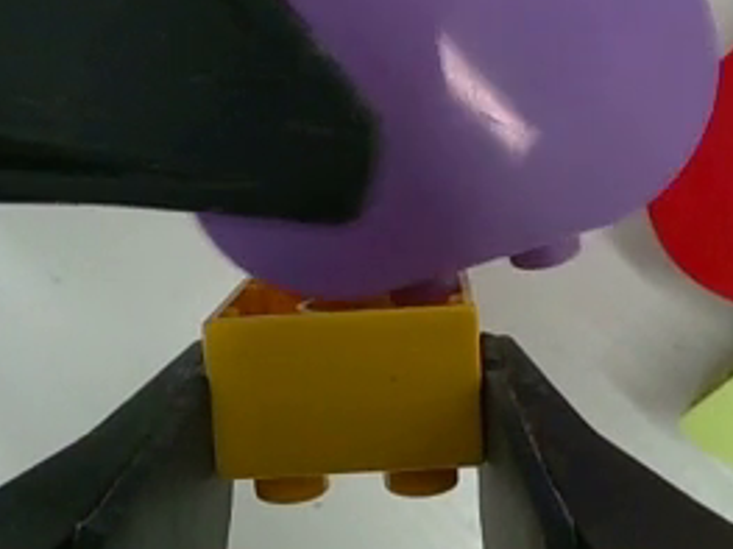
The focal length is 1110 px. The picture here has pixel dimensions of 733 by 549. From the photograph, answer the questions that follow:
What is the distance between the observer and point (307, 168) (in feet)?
0.36

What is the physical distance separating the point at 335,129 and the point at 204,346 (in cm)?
3.6

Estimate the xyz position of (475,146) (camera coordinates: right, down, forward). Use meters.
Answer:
(0.012, -0.014, 0.120)

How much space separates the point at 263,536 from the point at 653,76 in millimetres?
141

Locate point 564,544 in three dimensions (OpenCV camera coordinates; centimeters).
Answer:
(1.4, 2.0, 8.1)

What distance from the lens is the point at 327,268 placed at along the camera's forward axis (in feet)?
0.41

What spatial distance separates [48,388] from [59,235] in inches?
1.33

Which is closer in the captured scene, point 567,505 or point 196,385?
point 567,505

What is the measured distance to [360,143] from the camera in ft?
0.36

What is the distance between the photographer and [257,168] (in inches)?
4.27

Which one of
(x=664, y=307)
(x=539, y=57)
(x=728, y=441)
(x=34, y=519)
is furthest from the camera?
(x=664, y=307)

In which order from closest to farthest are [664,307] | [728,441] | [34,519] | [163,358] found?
[34,519] → [728,441] → [664,307] → [163,358]

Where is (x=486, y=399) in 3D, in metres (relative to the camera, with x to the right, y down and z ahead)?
(0.014, 0.014, 0.128)

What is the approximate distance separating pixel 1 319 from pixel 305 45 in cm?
16.6

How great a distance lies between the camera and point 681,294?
19.7 cm

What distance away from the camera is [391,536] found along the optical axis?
0.714ft

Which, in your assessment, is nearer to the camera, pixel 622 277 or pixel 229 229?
pixel 229 229

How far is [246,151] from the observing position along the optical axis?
10.8cm

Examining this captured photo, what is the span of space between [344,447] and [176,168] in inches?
1.74

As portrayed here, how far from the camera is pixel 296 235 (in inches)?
4.86

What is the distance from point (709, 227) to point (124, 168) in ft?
0.31

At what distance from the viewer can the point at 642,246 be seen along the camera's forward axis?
19.9cm

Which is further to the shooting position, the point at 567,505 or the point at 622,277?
the point at 622,277
